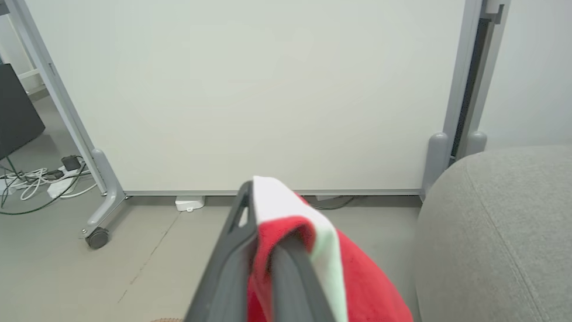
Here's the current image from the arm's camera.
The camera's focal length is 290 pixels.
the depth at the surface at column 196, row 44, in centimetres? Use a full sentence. The distance between the lens and the surface at column 196, row 44 is 64.3 centimetres.
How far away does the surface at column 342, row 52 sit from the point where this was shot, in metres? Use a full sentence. The surface at column 342, row 52 appears at a camera distance of 0.620 metres.
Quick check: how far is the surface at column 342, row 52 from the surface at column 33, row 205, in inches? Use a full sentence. The real-world distance between the surface at column 342, row 52 and the surface at column 33, row 205 is approximately 49.6 inches.
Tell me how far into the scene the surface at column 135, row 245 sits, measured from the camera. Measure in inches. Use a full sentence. The depth of the surface at column 135, row 245 is 31.6 inches.
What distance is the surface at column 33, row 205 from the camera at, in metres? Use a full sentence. From where the picture was taken, the surface at column 33, row 205 is about 1.029 metres away.
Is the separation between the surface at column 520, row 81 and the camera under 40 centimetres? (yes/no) no
